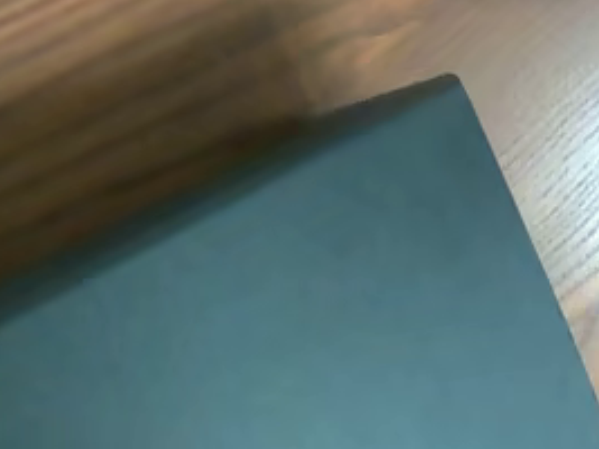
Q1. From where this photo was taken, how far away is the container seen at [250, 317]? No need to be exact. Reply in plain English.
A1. It's roughly 20 centimetres from the lens.

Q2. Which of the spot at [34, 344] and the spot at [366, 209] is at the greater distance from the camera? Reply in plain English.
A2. The spot at [366, 209] lies farther out.

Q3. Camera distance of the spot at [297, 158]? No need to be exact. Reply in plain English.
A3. 21 centimetres, roughly.

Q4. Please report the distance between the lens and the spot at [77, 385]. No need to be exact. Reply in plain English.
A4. I'd say 17 centimetres.

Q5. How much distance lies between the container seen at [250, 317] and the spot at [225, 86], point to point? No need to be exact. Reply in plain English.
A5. Close to 12 centimetres.

